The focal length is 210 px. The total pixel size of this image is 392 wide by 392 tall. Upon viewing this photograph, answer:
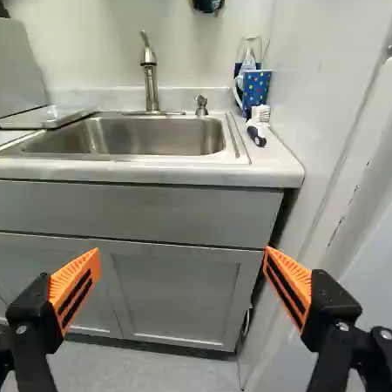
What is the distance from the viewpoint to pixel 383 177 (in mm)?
240

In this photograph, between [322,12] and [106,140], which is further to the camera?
[106,140]

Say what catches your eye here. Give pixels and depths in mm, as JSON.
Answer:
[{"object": "cabinet fronts", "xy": [173, 281], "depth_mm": 578}, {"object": "blue dotted cup", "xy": [256, 89], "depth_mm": 713}, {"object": "brush", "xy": [259, 120], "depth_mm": 668}, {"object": "sink", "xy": [222, 156], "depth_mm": 457}, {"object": "faucet", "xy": [150, 81], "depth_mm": 759}, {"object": "small pump", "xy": [200, 106], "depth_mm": 821}]

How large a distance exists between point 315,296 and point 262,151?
1.306 feet

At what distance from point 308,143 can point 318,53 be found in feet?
0.51

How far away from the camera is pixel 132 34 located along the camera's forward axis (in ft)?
2.69

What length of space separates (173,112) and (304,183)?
0.62 m

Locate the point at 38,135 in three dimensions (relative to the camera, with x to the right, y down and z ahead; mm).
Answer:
(-473, -181, 602)

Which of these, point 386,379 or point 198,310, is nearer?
point 386,379

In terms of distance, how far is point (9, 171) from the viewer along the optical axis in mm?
434

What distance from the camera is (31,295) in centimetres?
10.5

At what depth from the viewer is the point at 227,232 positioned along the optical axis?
1.578 feet

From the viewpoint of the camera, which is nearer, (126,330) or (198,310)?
(198,310)

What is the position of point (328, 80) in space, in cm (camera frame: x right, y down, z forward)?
(20.6, -18.0, 35.1)

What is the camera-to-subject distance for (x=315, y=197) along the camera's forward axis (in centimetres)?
35.4

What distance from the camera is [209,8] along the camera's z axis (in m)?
0.71

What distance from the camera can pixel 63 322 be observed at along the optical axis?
11.6 cm

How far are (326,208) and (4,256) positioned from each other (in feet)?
2.64
